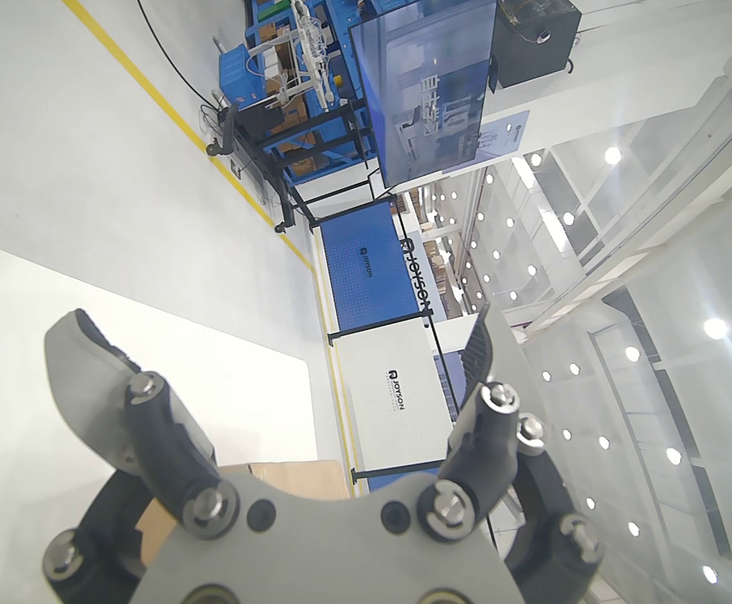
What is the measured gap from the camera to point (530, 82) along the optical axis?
3126 mm

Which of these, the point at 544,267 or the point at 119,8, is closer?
the point at 119,8

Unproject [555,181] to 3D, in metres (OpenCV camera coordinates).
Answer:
(2.867, -1.813, 4.913)

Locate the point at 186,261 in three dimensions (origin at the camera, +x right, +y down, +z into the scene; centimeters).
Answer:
(-86.2, -19.2, 141.8)

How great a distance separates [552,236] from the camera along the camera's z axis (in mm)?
5079

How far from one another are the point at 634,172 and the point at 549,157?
3.711 feet

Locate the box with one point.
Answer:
(296, 477)

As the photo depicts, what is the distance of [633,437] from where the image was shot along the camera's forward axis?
4.81 metres

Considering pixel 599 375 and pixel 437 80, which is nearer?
pixel 437 80

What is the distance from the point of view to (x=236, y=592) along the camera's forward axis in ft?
0.15

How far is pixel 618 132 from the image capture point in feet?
12.91

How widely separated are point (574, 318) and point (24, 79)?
6893 millimetres

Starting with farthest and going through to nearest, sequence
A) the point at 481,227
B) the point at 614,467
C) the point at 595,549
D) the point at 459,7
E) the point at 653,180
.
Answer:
the point at 481,227, the point at 614,467, the point at 653,180, the point at 459,7, the point at 595,549

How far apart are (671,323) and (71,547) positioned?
18.800 feet

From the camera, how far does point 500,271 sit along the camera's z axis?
6.41 metres

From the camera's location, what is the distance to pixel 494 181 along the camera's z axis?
5884 mm

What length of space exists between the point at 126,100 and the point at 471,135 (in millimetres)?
2360

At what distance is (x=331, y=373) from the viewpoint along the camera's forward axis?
3.23 meters
